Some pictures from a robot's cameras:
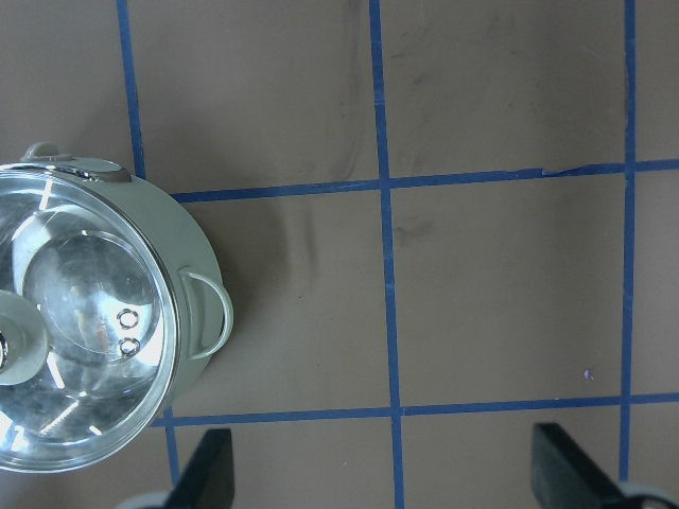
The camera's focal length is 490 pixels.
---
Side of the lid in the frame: left.
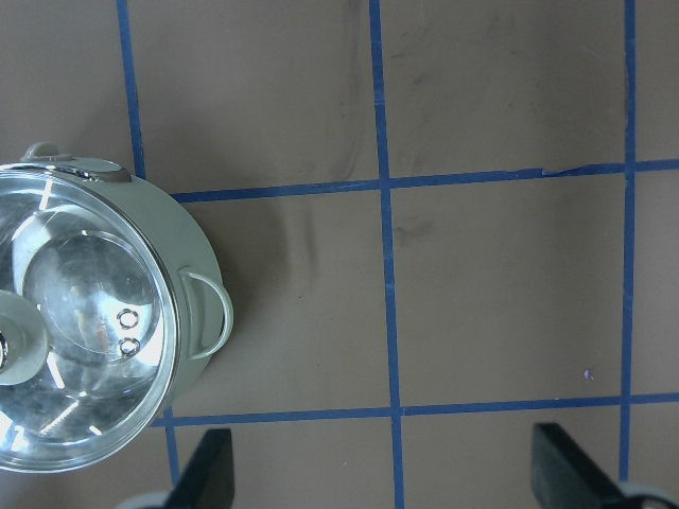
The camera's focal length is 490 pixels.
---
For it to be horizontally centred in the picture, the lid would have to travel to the right.
